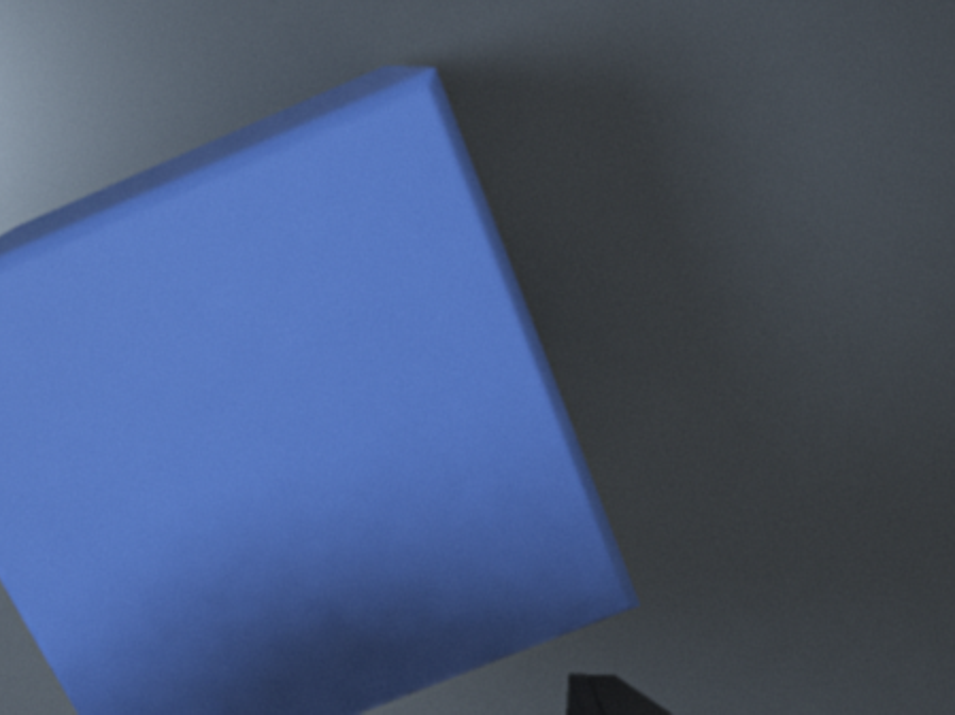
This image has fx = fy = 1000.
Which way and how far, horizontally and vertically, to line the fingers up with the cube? right 0.003 m and up 0.035 m
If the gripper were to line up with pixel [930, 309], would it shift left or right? right
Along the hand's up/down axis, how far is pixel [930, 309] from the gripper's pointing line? up 0.032 m
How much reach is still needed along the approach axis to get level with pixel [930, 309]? ~0.043 m
